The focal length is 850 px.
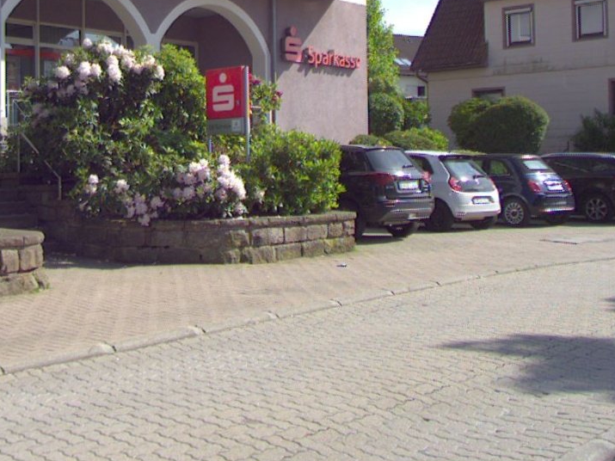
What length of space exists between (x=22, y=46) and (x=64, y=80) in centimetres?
774

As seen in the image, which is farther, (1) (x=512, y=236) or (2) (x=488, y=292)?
(1) (x=512, y=236)

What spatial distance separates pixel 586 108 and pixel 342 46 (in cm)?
1082

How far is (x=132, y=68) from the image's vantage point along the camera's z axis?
38.5 ft

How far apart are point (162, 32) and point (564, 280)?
12.7m

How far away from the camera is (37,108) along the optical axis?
11.3m

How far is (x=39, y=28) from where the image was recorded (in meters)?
17.7

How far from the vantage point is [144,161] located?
37.8 ft

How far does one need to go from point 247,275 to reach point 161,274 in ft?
3.51

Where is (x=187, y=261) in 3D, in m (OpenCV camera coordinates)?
(-1.51, 0.39, 10.88)

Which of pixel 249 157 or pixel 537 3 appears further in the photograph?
pixel 537 3

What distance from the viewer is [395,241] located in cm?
1471

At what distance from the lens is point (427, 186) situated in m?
15.0

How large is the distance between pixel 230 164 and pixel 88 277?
2.81 m

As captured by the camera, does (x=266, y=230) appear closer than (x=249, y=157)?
Yes

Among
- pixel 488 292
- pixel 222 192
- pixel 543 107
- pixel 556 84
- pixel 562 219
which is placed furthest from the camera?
pixel 556 84

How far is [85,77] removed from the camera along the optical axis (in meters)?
11.1

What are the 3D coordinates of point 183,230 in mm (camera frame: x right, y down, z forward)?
(-1573, 12, 10861)

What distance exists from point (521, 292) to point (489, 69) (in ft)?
75.7

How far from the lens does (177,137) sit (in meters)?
11.9

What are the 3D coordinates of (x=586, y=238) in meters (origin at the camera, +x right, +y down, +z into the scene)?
(4.59, 0.07, 16.19)

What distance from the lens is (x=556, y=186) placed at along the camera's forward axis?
1897 centimetres

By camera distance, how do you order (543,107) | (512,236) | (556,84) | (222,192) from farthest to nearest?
(556,84)
(543,107)
(512,236)
(222,192)
